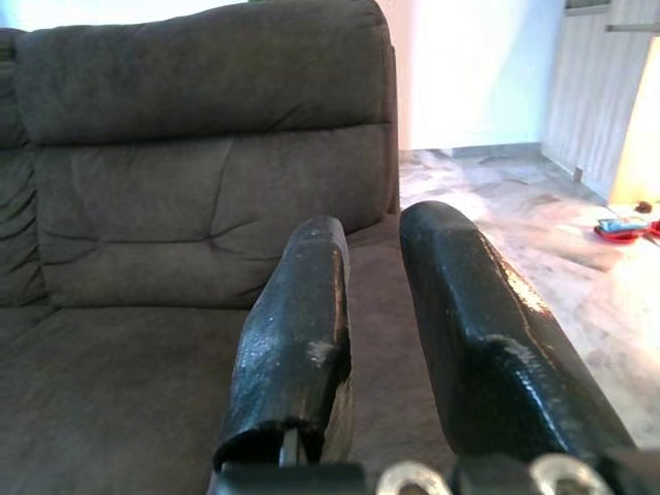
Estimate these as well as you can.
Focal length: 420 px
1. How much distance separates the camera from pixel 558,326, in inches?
Approx. 2.5 in.
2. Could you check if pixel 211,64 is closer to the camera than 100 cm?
Yes.
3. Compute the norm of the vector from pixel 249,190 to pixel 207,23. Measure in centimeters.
Approx. 27.6 cm.
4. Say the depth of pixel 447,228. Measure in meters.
Approx. 0.074 m.
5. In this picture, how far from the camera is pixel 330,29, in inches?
Approx. 26.0 in.
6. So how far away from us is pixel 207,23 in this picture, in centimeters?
Approx. 66.9 cm.
